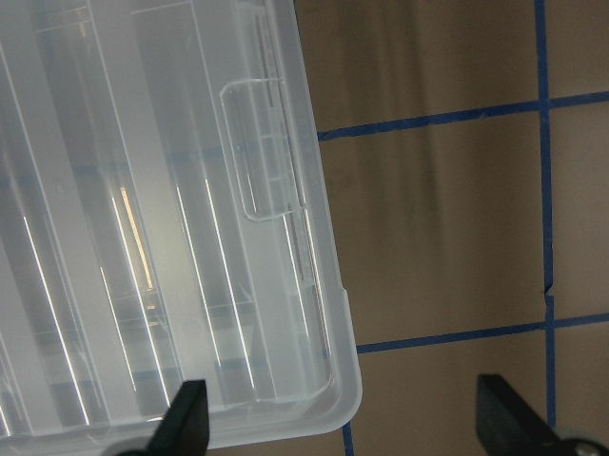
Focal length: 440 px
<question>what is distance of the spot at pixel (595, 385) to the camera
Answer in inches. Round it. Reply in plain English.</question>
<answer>The spot at pixel (595, 385) lies at roughly 20 inches from the camera.</answer>
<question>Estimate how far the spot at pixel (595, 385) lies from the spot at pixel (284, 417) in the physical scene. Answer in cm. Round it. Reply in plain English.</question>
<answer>The distance separating the spot at pixel (284, 417) and the spot at pixel (595, 385) is roughly 39 centimetres.</answer>
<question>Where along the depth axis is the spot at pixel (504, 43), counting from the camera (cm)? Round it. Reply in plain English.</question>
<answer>Along the camera's viewing axis, the spot at pixel (504, 43) is 43 centimetres out.</answer>
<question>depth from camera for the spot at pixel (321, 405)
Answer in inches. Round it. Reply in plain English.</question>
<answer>From the lens, the spot at pixel (321, 405) is about 13 inches away.</answer>
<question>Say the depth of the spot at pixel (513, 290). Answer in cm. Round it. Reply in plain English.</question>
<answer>In this image, the depth of the spot at pixel (513, 290) is roughly 48 centimetres.</answer>
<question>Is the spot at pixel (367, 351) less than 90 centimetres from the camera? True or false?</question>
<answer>True</answer>
